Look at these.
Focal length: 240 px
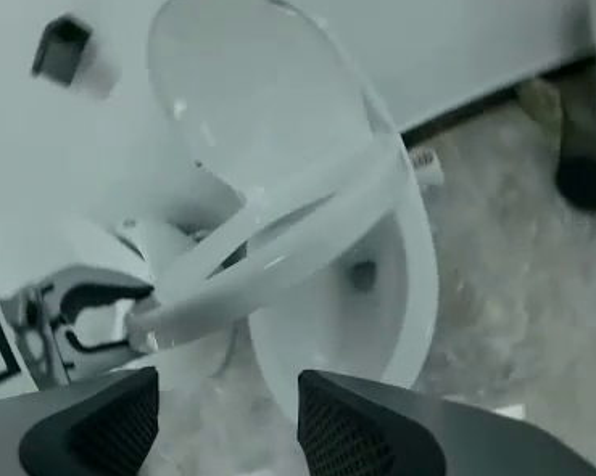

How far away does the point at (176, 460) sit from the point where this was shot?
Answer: about 810 millimetres
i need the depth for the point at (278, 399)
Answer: about 341 millimetres
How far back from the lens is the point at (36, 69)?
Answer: about 358 millimetres
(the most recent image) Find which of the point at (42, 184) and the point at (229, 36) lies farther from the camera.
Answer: the point at (42, 184)
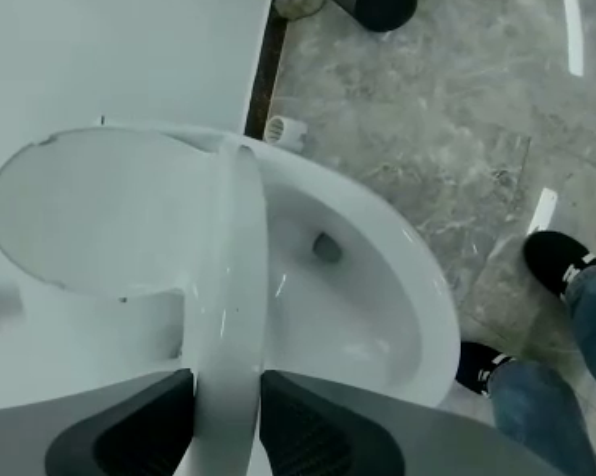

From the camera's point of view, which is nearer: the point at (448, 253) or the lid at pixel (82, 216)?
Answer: the lid at pixel (82, 216)
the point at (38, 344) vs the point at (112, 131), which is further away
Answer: the point at (38, 344)
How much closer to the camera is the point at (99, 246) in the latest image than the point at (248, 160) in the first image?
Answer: 156 millimetres
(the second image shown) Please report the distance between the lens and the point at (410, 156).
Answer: about 607 millimetres
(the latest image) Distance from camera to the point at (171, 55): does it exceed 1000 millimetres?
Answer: no
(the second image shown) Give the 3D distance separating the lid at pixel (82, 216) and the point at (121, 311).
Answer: about 592 millimetres
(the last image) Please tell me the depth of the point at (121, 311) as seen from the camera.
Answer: about 735 millimetres
